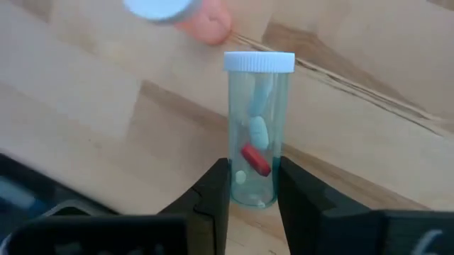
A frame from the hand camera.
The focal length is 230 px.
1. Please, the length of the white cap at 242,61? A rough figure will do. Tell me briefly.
26 millimeters, roughly.
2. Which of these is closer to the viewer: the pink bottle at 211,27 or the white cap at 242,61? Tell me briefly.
Closer: the white cap
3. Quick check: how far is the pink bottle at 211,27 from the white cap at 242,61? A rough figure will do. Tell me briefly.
Around 39 millimeters, point to point.
